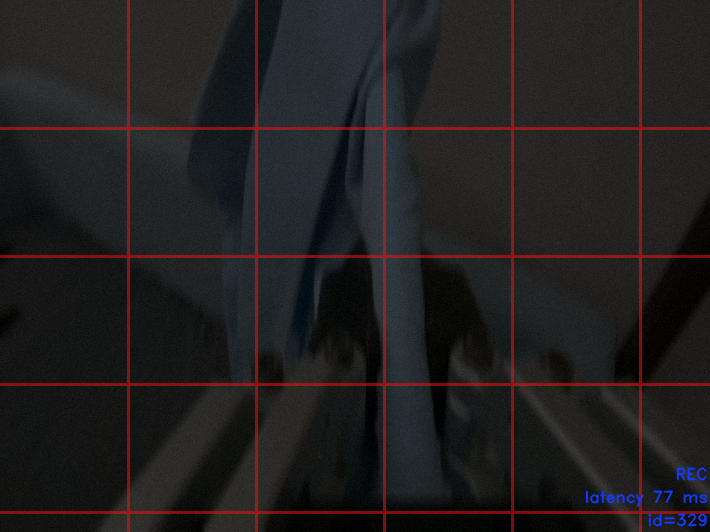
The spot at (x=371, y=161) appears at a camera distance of 12.4 cm.
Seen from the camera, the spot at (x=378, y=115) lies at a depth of 12.7 cm.
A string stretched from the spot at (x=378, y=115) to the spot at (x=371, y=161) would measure 1.3 cm.
